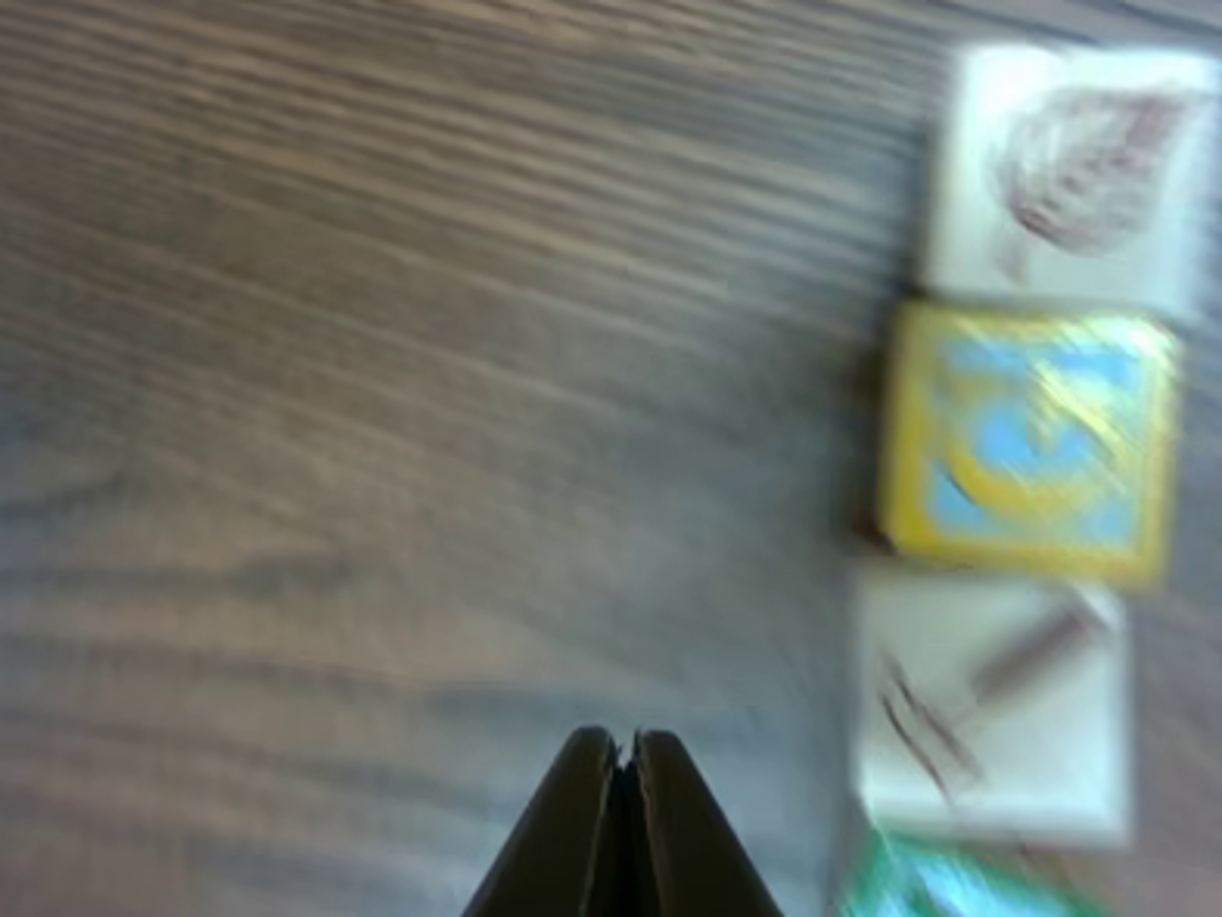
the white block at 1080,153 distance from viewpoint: 4.5 in
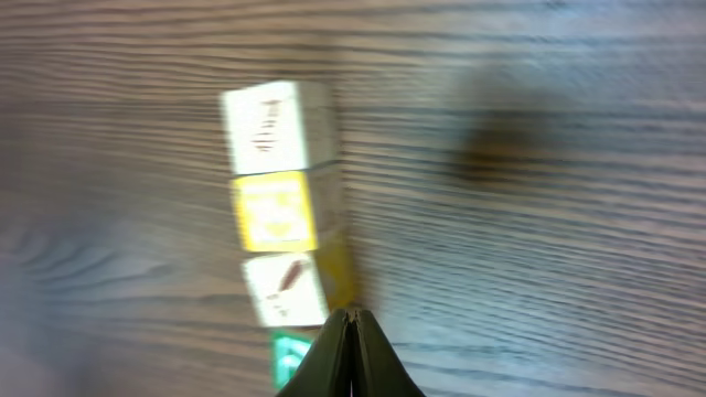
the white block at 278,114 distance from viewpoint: 4.8 in
